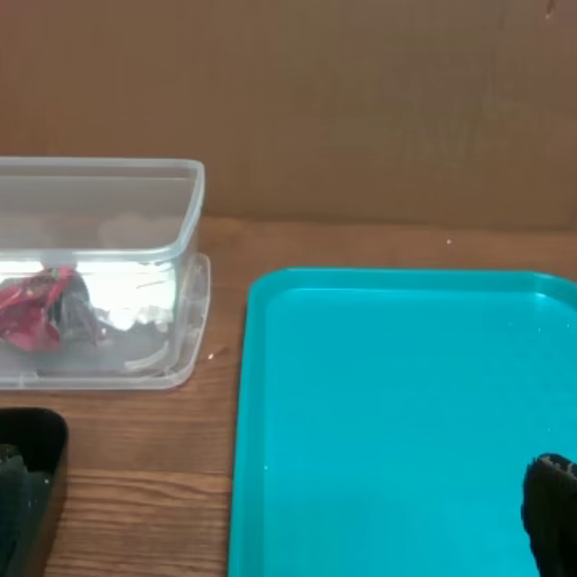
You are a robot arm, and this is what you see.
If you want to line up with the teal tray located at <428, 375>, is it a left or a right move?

right

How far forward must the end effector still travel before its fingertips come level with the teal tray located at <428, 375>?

9.3 inches

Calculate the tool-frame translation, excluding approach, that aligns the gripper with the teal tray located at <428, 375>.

4.2 inches to the right / 5.8 inches down

